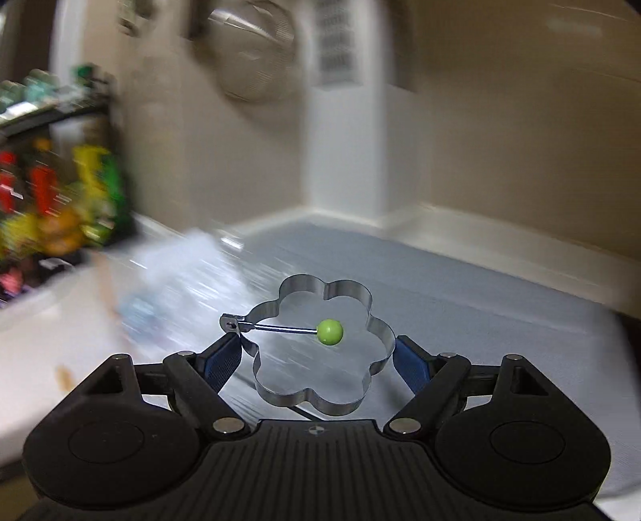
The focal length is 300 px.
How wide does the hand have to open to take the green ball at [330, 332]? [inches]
0.5 in

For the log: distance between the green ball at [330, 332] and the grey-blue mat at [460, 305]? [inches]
8.9 in

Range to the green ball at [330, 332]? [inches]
5.5 in

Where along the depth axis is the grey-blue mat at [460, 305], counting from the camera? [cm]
30.5 cm

